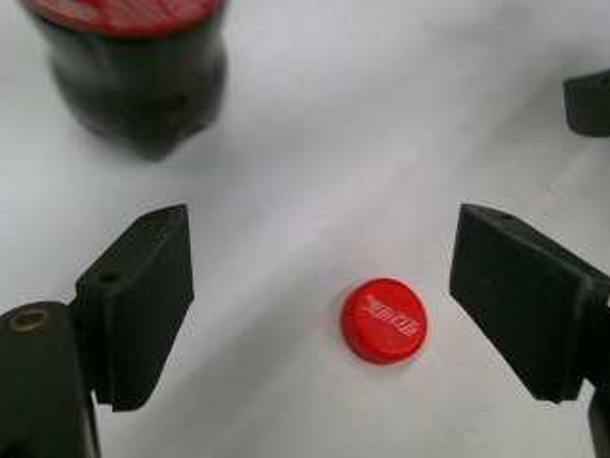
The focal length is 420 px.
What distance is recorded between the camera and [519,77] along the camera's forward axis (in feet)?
0.760

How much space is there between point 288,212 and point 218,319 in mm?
51

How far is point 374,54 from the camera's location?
21.3 cm

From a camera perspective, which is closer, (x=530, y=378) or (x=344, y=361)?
(x=530, y=378)

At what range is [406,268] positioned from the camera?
0.564 ft

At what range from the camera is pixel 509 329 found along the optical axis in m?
0.087

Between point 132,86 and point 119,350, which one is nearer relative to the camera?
point 119,350

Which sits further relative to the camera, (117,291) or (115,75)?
(115,75)

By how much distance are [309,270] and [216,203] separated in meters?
0.045

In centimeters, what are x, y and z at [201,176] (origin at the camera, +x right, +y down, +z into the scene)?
(-4.2, -2.1, 16.6)

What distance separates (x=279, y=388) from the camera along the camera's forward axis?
0.143 m

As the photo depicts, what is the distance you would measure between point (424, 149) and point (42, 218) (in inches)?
6.40

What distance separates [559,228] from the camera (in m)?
0.198

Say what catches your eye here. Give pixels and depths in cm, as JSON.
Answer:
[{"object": "cap", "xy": [384, 321], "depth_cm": 14.9}]

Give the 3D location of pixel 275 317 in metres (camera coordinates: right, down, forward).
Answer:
(-0.011, 0.033, 0.152)

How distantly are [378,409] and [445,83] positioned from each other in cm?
16.4

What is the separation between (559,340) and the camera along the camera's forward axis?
7.5 centimetres

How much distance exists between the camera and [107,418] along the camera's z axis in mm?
128
